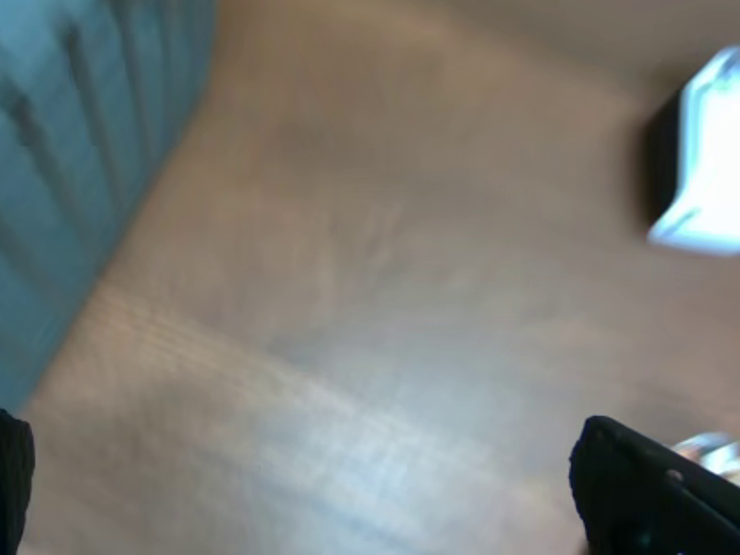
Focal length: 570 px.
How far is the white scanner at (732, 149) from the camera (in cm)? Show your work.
Real size ≈ 16.3 cm
Opposite edges: (730, 252), (736, 46)
Size in the image = sqrt((736 - 730)^2 + (252 - 46)^2) = 206 px
Depth = focal length * real size / size in the image = 570 * 16.3 / 206 = 45.1 cm
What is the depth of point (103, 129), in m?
0.291
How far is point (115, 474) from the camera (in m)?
0.369
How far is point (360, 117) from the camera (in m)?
0.493
